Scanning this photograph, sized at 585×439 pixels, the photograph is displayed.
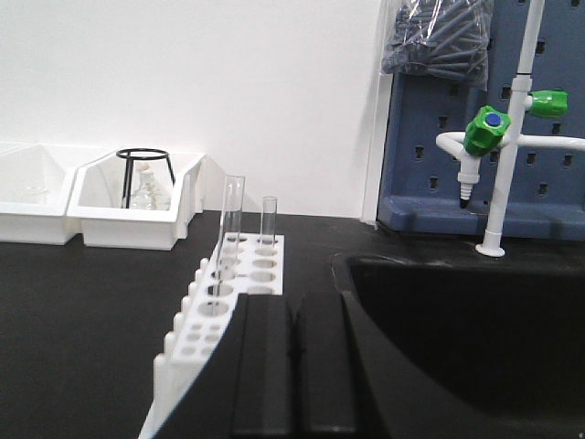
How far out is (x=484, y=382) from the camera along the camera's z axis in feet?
2.439

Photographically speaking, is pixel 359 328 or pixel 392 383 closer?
pixel 392 383

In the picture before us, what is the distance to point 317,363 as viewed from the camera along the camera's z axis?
0.088m

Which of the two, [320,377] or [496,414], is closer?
[320,377]

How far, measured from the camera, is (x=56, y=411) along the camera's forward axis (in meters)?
0.360

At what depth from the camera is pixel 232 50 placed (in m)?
0.811

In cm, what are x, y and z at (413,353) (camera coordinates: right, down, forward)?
(19.3, 23.6, 72.6)

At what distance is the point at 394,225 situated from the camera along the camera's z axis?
78.6cm

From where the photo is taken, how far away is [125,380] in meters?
0.401

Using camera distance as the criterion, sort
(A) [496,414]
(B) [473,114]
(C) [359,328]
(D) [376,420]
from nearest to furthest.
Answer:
(D) [376,420] < (C) [359,328] < (A) [496,414] < (B) [473,114]

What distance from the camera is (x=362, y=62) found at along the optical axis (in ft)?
2.695

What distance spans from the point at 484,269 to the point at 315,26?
49.5 cm

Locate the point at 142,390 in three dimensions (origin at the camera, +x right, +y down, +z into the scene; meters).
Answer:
(-0.127, 0.157, 0.389)

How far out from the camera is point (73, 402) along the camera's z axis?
1.214ft

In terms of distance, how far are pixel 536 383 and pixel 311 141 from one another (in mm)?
559

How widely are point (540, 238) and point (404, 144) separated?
0.937 feet

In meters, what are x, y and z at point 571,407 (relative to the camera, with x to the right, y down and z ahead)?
(0.464, 0.336, 0.759)

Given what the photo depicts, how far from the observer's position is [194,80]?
825 mm

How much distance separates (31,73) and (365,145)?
2.026 ft

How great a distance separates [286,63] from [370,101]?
168 mm

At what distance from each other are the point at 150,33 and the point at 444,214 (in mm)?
603

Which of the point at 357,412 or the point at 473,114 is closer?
the point at 357,412

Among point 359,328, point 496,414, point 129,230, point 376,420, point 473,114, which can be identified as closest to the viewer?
point 376,420
